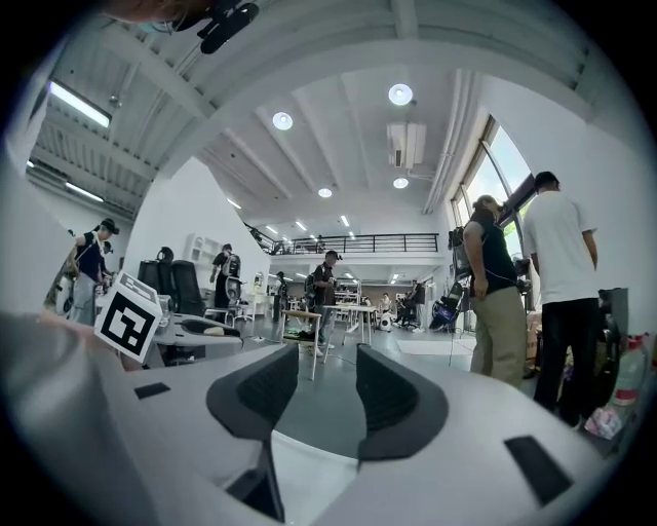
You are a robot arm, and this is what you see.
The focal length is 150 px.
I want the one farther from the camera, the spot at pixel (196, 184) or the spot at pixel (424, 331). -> spot at pixel (424, 331)
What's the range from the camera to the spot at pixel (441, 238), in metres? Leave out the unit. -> 5.05
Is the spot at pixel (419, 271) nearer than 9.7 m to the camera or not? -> Yes
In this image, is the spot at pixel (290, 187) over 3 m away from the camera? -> Yes
